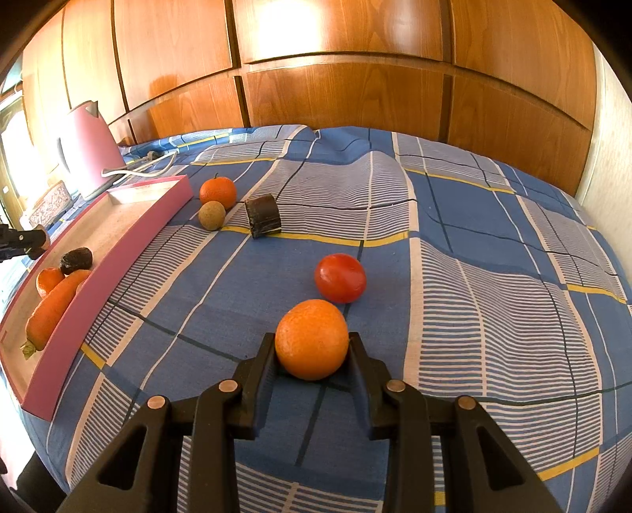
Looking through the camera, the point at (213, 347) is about 4.8 inches away.
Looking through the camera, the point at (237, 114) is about 15.9 inches away.
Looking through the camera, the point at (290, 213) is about 8.5 inches away.
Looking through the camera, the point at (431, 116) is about 12.7 inches away.
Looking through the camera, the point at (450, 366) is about 3.8 inches away.
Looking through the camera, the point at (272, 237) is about 7.6 inches away.
